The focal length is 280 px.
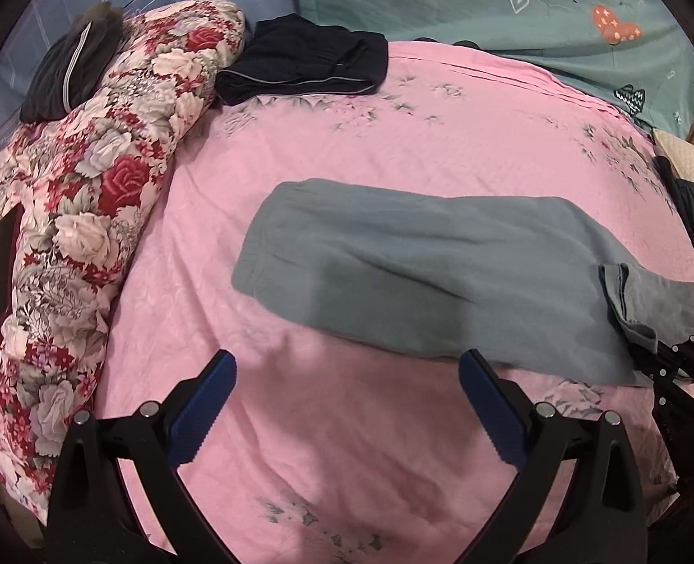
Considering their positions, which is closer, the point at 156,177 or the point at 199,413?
the point at 199,413

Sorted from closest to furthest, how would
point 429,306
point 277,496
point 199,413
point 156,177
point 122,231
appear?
point 199,413 → point 277,496 → point 429,306 → point 122,231 → point 156,177

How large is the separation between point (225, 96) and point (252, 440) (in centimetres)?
45.2

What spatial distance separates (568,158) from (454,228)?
0.855ft

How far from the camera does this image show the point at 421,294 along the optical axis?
0.598 ft

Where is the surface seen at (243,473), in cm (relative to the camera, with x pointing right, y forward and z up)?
(-6.4, 13.3, -12.1)

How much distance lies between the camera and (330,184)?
218 mm

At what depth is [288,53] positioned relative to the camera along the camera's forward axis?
31.2cm

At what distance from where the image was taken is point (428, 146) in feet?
0.866

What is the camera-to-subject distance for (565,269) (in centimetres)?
18.1

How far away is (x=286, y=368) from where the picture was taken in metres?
0.171

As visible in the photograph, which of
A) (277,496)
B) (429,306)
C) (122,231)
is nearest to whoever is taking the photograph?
(277,496)

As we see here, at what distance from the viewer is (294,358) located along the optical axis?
0.570 ft

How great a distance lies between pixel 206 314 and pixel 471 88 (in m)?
0.466

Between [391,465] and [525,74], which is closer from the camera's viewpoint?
[391,465]

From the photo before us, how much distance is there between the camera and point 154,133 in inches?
8.60

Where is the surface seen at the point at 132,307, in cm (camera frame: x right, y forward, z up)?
(-20.4, 20.4, -2.6)

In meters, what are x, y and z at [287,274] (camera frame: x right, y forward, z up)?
(-0.043, 0.197, 0.005)

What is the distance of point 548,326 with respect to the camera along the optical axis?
16.3cm

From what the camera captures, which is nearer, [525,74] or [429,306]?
[429,306]

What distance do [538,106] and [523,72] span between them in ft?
0.374

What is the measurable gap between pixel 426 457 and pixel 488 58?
0.601m

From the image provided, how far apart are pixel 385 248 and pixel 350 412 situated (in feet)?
0.379
